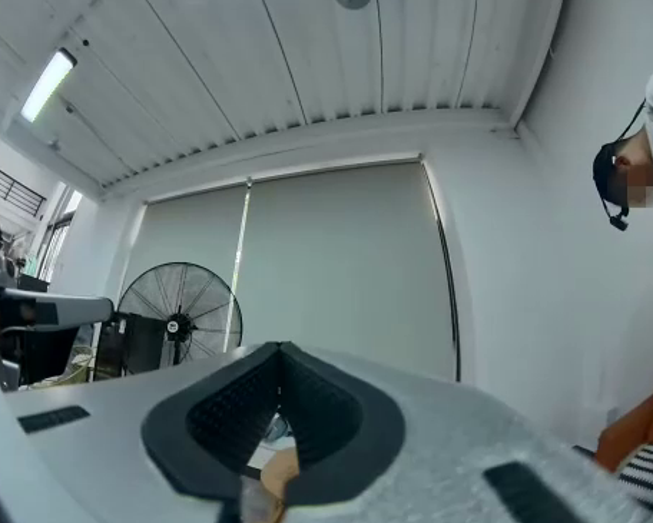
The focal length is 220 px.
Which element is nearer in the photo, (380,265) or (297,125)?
(380,265)

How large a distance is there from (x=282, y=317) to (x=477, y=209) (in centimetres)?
172.8

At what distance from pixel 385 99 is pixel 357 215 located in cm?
111.0

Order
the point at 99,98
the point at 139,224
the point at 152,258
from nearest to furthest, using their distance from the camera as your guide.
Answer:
1. the point at 99,98
2. the point at 152,258
3. the point at 139,224

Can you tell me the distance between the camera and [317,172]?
209.5 cm

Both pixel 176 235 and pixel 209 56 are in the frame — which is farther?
pixel 176 235

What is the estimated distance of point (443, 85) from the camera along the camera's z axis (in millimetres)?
1492

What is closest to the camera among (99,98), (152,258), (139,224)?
(99,98)

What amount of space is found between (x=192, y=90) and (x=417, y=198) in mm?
2267

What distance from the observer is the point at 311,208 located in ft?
6.485

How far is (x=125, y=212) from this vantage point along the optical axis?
2228 mm

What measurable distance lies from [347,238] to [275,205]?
788mm

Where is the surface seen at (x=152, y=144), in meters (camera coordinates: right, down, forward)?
(-2.033, -1.396, 1.804)

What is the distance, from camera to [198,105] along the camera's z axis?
1484 mm

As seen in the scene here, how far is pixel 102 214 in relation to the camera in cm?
235.0

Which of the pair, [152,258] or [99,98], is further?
[152,258]

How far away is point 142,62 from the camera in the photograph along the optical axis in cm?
91.2

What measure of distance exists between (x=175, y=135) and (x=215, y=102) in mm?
725

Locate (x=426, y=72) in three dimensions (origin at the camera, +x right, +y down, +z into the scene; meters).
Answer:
(0.916, -1.514, 1.385)

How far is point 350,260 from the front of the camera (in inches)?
70.52

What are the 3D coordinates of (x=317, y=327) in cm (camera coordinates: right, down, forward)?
(-6.3, 51.1, 166.2)

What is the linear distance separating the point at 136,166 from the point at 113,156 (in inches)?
14.31

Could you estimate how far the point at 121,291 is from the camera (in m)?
2.047
